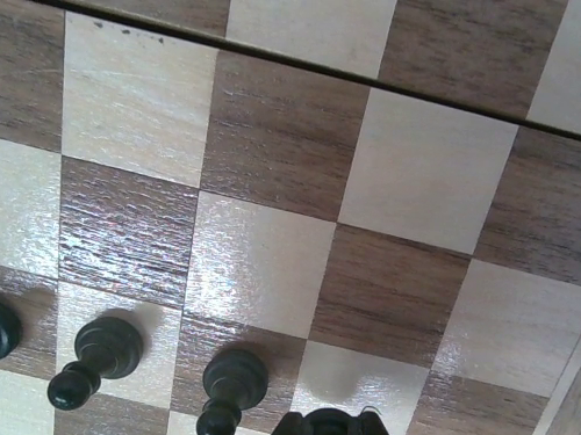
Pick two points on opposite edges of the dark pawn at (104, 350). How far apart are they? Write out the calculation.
Real span ≈ 2.4 cm
Edge pixels: (47, 389), (136, 330)
Apparent span = √((136 − 47)² + (389 − 330)²) = 107 px
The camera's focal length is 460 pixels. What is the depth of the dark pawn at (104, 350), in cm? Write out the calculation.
Distance from the camera = focal length × real span ÷ apparent span = 460 × 2.4 ÷ 107 = 10.3 cm
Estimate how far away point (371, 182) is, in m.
0.10
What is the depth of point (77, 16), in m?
0.09
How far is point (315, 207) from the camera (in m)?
0.10
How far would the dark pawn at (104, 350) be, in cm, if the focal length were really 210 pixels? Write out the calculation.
Distance from the camera = focal length × real span ÷ apparent span = 210 × 2.4 ÷ 107 = 4.7 cm
